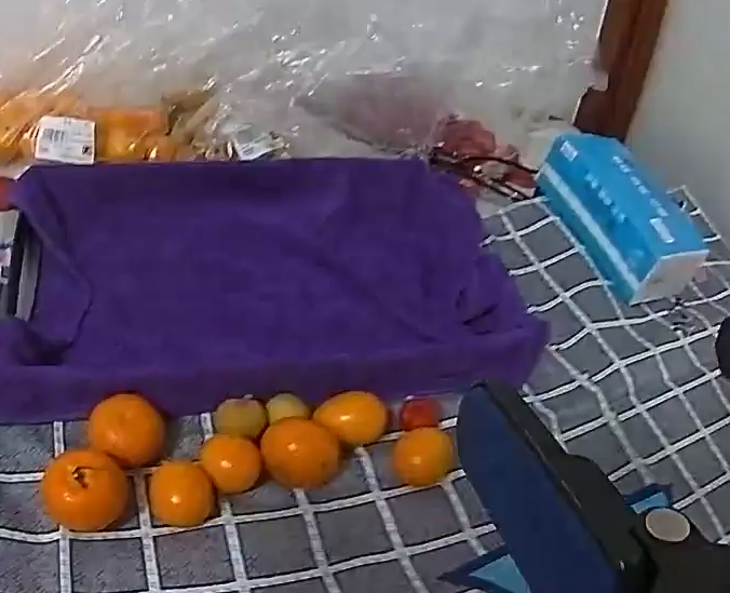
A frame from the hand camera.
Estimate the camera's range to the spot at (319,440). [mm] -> It's about 341 mm away.
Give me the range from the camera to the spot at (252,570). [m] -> Roughly 0.310 m.
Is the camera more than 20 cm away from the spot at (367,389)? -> Yes.
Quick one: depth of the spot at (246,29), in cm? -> About 51.4 cm from the camera.
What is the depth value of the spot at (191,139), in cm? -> 52.9 cm, roughly.
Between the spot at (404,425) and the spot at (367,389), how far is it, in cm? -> Around 3.1 cm, point to point.
